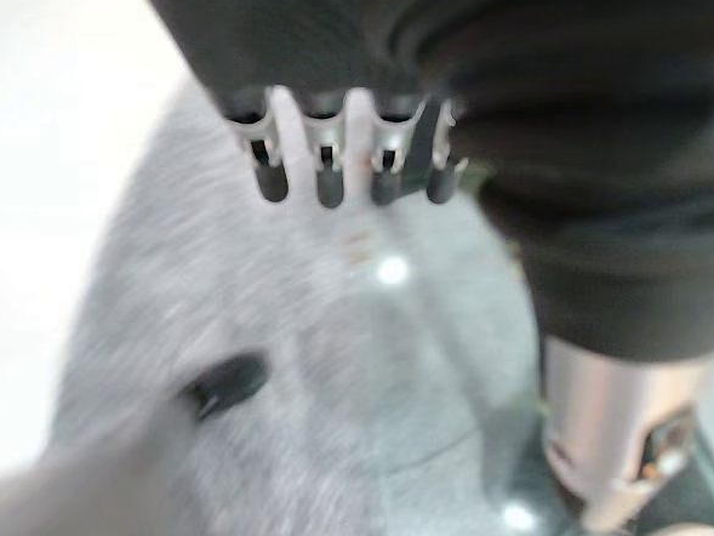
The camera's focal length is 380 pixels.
What's the range from the camera to the point at (262, 46), in centimeters?
Around 7.5cm
Need the closer of the point at (594, 518) and the point at (469, 360) to the camera.
The point at (594, 518)
depth from camera for the point at (138, 317)
Answer in centimeters.
Around 58.5cm
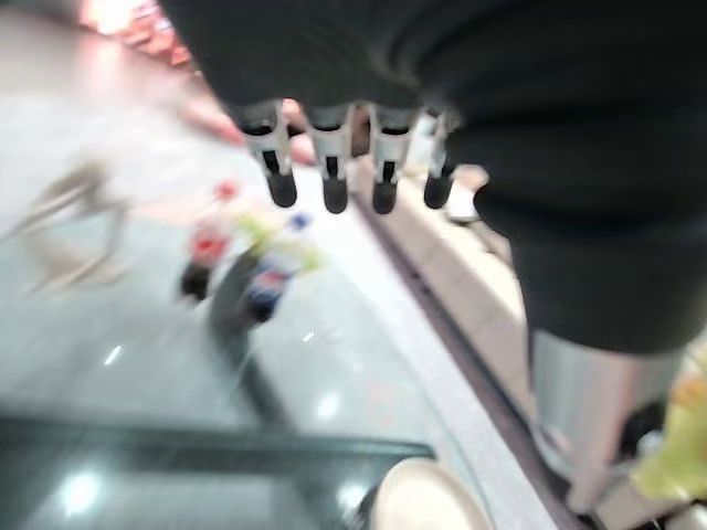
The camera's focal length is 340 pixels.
What's the range from the camera to the point at (164, 331), in centimeters?
Around 46.3cm
Need the closer of the point at (222, 301) and the point at (42, 412) to the camera.
The point at (42, 412)
depth from camera for the point at (631, 53)
Answer in centimeters.
Around 3.9cm
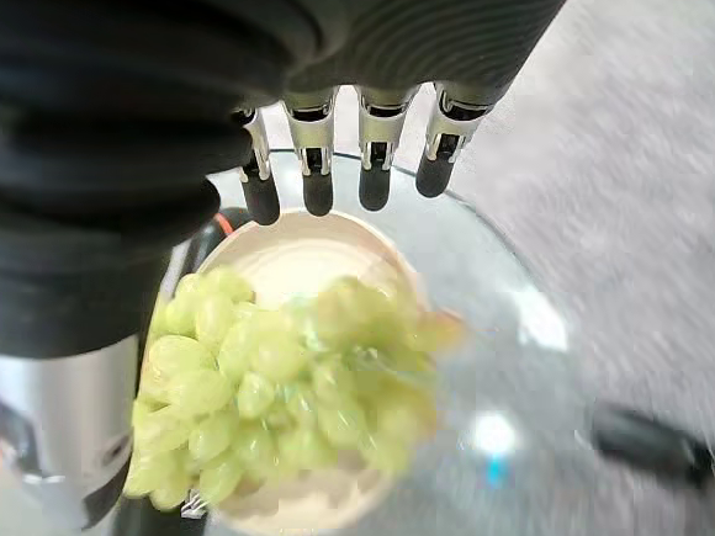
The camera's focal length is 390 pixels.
What's the range from the camera to the point at (224, 0), in centimeters?
Around 4.7cm
Need the closer of the point at (374, 290) and the point at (490, 507) to the camera.
The point at (374, 290)
depth from camera for the point at (555, 242)
Answer in centimeters.
Around 62.0cm
